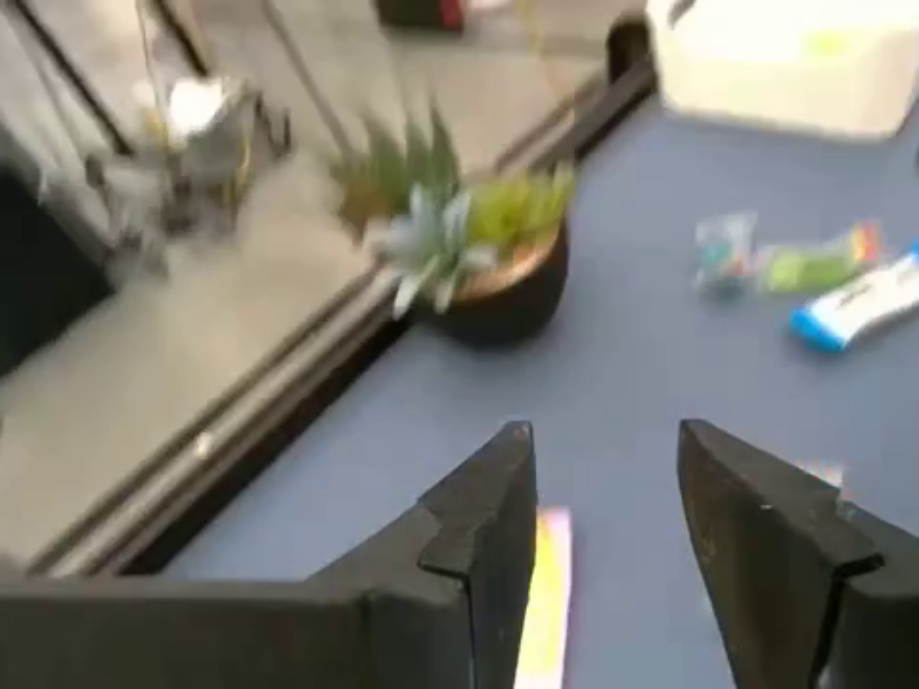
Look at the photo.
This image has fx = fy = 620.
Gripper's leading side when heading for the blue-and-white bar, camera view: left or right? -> right
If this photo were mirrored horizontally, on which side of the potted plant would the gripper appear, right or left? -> left
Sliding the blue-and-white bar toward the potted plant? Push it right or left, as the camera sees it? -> left
